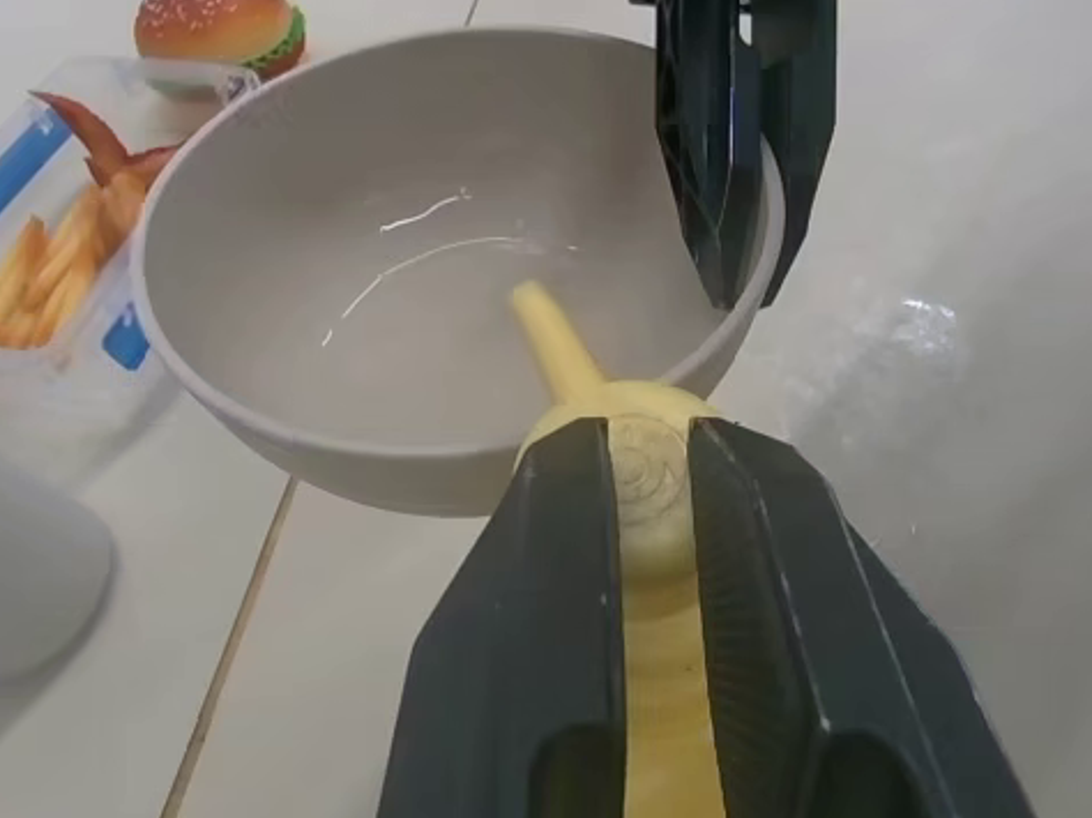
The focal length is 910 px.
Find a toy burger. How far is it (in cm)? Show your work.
Position in the image: (217, 14)
Edge pixels: (142, 2), (305, 30)
Span in pixels = √((305 − 142)² + (30 − 2)²) = 165 px
Real span ≈ 8.2 cm
Depth = focal length × real span ÷ span in pixels = 910 × 8.2 ÷ 165 = 45.2 cm
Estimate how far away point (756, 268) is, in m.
0.167
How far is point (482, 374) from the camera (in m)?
0.206
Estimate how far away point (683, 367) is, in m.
0.146
